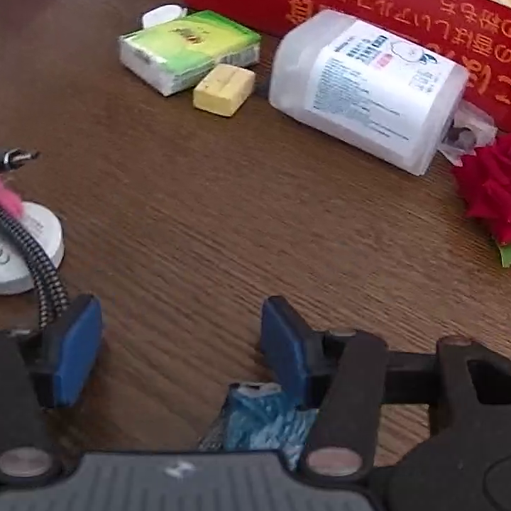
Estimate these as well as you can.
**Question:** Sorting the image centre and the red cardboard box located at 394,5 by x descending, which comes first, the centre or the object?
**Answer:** The object

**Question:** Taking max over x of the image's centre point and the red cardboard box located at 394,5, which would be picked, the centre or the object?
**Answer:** The object

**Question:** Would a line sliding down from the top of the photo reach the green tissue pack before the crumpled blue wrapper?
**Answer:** Yes

